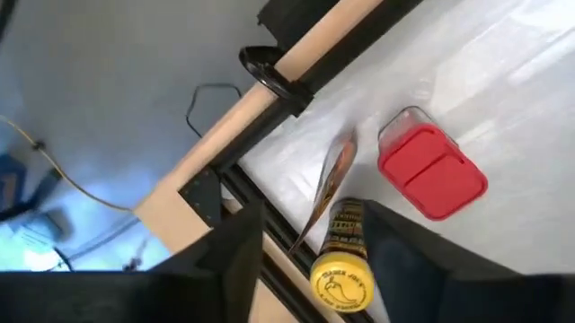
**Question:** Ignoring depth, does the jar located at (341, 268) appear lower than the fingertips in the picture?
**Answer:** Yes.

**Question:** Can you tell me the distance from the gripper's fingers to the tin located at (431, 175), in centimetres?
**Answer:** About 12.4 cm.

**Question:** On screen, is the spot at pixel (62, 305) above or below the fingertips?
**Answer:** Below.

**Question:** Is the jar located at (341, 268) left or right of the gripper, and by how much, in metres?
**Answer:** 0.028 m right.

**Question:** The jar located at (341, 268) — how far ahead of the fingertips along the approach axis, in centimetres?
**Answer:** About 7.8 cm.

